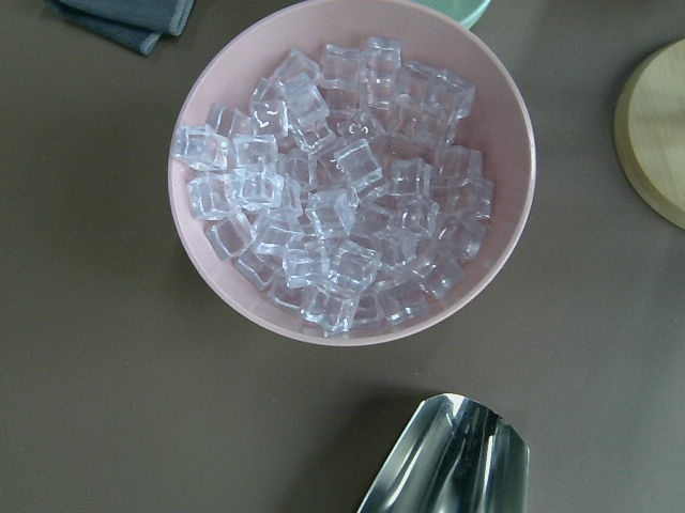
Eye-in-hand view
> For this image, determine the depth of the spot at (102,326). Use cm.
36.7 centimeters
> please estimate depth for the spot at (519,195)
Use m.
0.265 meters
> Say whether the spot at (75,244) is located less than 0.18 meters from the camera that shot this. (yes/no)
No
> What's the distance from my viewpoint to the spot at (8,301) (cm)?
37.9 centimeters
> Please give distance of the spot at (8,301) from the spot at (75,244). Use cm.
6.8 centimeters
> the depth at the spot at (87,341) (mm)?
367 millimeters
